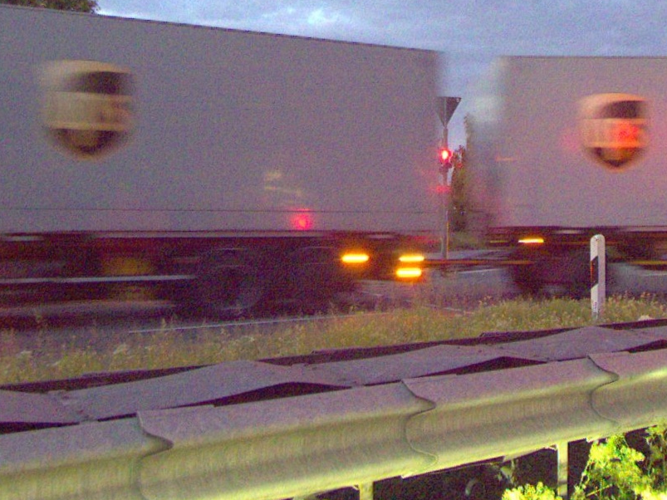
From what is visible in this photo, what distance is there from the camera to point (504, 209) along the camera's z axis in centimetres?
1474

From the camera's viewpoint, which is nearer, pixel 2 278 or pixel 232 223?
pixel 2 278

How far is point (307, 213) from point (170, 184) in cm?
202

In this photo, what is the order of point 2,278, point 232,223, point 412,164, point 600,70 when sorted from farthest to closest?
point 600,70
point 412,164
point 232,223
point 2,278

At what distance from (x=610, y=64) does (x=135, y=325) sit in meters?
8.73

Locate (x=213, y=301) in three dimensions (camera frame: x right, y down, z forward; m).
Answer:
(-1.72, 0.69, 11.87)

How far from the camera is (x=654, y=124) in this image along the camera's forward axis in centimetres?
1359

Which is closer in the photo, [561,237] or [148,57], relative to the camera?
[148,57]

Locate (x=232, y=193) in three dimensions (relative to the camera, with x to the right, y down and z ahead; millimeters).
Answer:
(-1395, -772, 11383)

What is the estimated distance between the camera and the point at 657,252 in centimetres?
1536

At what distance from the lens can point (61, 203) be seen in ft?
34.3

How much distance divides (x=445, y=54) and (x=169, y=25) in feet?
14.5

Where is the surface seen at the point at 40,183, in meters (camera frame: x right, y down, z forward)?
(-3.70, -0.82, 10.34)

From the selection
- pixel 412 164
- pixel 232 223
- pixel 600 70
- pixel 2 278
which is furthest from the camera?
pixel 600 70

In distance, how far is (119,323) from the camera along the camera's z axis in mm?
10860

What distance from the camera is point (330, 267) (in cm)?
1213

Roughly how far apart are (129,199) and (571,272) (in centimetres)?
772

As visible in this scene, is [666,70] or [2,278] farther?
[666,70]

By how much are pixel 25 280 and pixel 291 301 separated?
468 centimetres

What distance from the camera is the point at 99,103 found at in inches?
419

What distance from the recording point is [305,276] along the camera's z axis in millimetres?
11989

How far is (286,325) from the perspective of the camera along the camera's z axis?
10800mm

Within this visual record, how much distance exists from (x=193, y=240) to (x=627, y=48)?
26.2 ft
